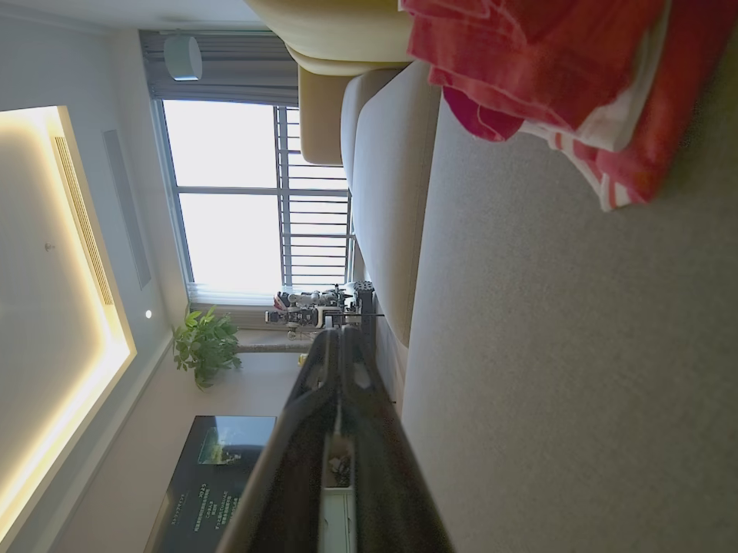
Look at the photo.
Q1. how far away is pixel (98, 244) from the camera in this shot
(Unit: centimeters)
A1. About 303.1cm

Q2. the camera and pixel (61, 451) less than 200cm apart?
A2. No

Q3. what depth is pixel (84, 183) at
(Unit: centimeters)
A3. About 287.7cm

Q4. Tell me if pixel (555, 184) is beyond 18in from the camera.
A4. No

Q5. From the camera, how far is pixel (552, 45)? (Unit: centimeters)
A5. About 12.9cm

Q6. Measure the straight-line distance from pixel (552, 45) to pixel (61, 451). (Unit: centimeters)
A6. About 352.9cm

